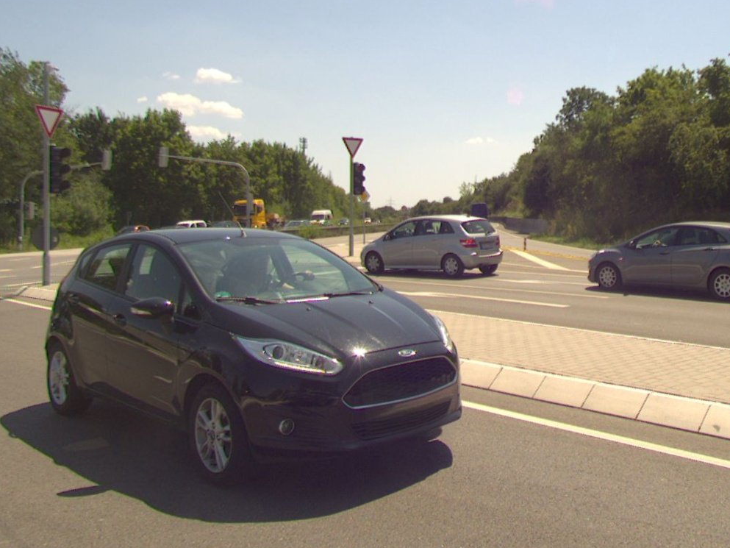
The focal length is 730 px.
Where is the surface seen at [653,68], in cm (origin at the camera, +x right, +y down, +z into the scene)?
(1771, -1229, 4224)

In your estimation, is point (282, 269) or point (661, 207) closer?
point (282, 269)

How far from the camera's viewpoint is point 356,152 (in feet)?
86.9

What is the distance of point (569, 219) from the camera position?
47368mm

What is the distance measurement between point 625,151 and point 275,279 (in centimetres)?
4015

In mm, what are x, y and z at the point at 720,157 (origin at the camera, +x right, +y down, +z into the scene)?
(16813, -5303, 32374)

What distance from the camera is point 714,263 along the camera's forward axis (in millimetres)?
13035

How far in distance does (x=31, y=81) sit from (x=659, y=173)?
2051 inches

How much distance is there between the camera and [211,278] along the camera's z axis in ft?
22.9

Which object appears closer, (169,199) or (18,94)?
(18,94)

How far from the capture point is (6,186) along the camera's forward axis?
6156cm

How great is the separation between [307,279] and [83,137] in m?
81.1

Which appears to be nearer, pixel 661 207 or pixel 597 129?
pixel 661 207

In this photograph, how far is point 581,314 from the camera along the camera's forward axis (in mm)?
11132

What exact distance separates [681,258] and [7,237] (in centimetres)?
5591

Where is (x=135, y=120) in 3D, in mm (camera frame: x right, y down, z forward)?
(-21766, -14607, 74592)

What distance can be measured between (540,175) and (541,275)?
38127mm

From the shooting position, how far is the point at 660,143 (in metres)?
37.0

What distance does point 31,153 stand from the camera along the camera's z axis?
57.8 metres

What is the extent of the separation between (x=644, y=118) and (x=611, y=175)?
5.98m

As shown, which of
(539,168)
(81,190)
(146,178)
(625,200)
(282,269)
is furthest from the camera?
(146,178)

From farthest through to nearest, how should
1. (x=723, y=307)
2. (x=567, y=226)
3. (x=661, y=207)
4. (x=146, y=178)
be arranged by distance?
(x=146, y=178), (x=567, y=226), (x=661, y=207), (x=723, y=307)

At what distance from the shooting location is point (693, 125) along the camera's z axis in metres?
32.0
